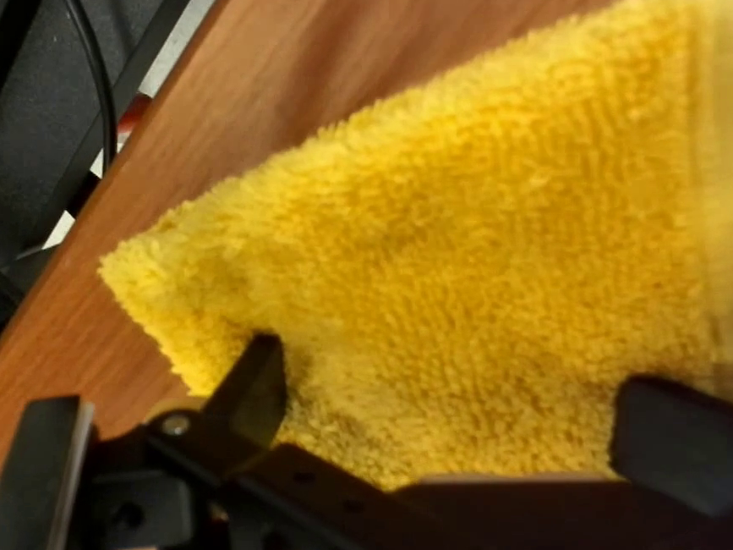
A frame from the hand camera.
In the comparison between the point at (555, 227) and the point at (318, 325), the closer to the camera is the point at (555, 227).
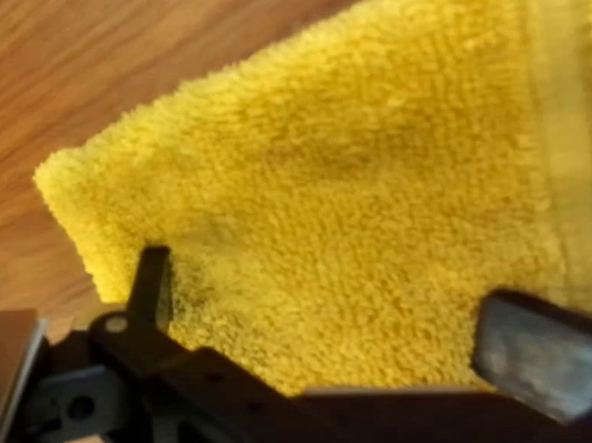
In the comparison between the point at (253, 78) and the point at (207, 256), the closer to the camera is the point at (253, 78).
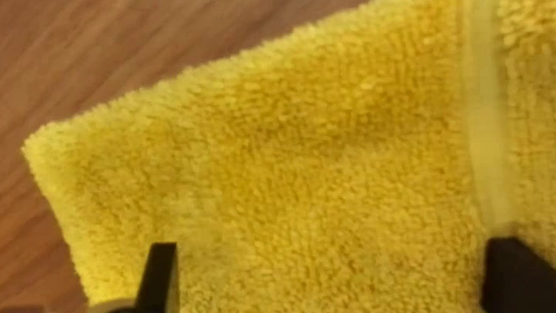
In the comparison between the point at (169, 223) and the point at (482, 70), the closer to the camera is the point at (482, 70).
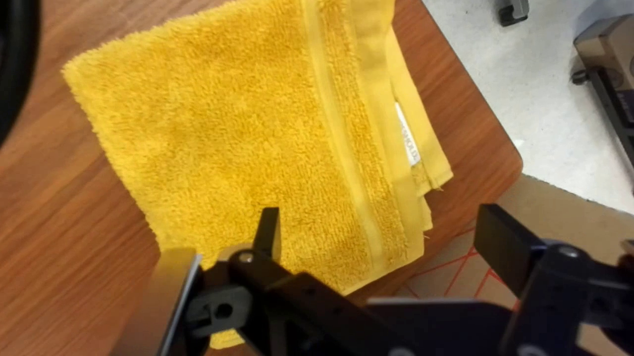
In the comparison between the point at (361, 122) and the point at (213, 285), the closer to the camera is the point at (213, 285).
